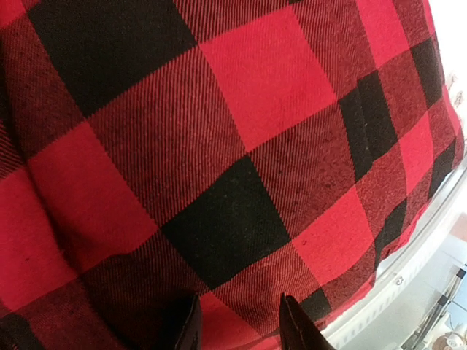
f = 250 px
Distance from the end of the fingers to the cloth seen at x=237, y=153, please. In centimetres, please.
approx. 6.3 cm
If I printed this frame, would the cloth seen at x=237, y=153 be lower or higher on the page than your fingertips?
higher
